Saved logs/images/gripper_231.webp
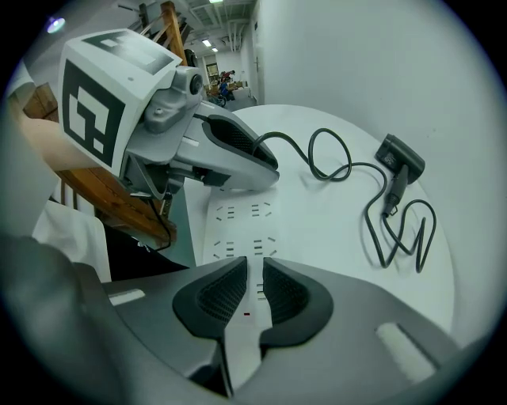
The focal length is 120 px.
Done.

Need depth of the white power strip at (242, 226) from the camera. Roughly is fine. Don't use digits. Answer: thirteen centimetres
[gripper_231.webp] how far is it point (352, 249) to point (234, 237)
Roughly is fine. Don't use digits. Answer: sixteen centimetres
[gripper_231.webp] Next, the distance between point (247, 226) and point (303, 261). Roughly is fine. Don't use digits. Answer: eight centimetres
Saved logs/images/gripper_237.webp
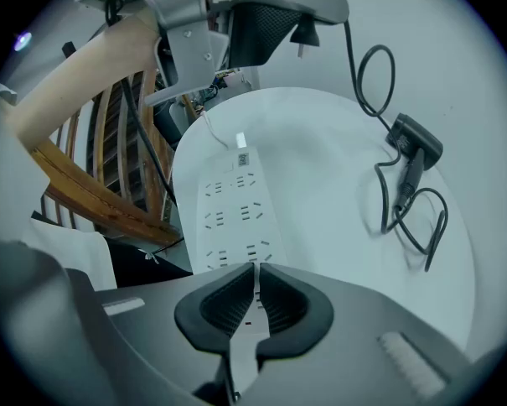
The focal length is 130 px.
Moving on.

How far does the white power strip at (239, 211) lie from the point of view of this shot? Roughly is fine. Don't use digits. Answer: thirteen centimetres
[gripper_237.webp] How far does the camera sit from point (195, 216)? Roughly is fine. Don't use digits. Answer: seventeen centimetres
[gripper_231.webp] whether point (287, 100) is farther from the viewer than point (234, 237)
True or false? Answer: true
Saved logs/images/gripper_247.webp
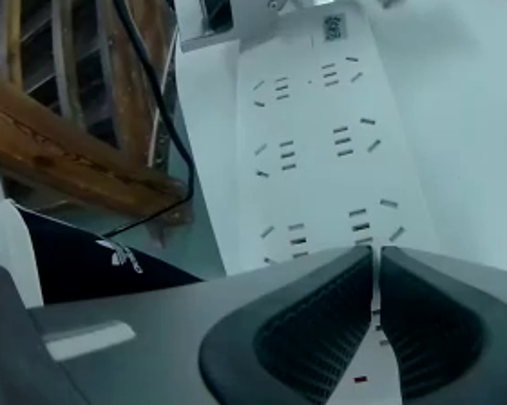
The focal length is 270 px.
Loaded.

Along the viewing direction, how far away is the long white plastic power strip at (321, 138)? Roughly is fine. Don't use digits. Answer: thirteen centimetres
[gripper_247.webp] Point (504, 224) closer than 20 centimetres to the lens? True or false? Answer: true
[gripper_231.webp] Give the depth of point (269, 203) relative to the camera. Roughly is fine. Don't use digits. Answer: fourteen centimetres
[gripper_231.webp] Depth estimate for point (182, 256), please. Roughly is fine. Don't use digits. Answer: eighty-seven centimetres
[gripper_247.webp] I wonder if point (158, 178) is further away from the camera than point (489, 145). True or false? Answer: true
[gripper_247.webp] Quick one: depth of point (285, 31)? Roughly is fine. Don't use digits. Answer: fifteen centimetres
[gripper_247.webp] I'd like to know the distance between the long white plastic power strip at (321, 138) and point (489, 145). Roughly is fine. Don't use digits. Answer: ten centimetres
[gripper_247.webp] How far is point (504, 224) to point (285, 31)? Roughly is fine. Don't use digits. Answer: seventeen centimetres
